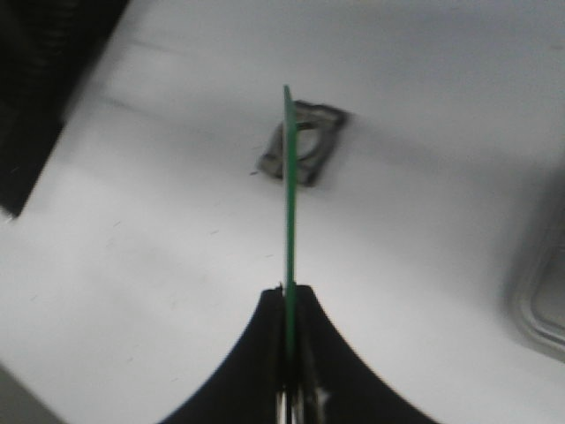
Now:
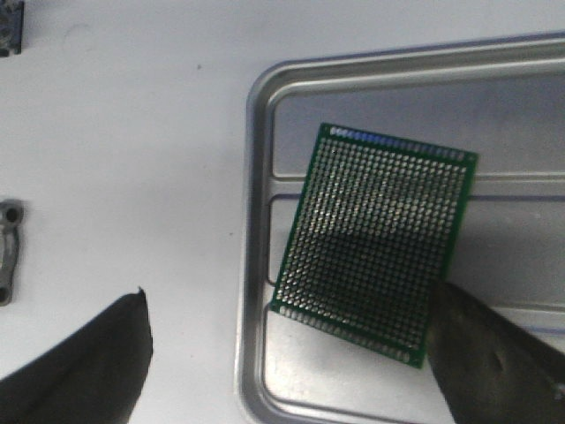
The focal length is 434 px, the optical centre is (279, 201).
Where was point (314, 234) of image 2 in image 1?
out of view
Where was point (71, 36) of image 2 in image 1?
out of view
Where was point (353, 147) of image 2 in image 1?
out of view
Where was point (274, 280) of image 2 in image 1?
out of view
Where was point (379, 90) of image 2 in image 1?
out of view
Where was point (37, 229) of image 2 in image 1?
[352, 137]
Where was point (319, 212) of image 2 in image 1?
out of view
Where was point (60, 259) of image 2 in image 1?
[367, 165]
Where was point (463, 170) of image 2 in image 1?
out of view
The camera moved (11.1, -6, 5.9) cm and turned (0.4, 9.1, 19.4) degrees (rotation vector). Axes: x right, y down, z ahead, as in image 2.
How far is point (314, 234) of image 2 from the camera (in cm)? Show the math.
In image 1: out of view, so can't triangulate
Depth ≈ 17.3 cm
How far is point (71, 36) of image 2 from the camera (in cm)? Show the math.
In image 1: out of view, so can't triangulate
Depth ≈ 23.5 cm
